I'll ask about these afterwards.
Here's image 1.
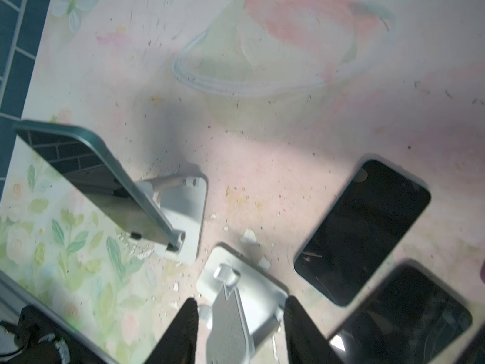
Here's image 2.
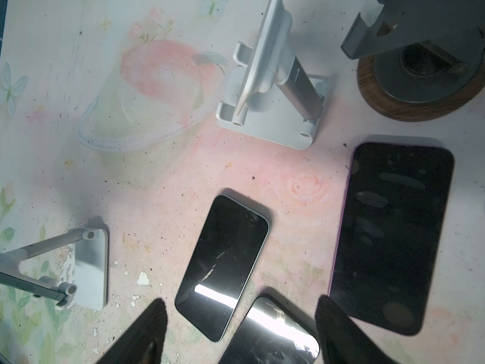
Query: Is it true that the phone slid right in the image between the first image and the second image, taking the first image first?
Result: no
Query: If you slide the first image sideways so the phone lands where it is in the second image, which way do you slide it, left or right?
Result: left
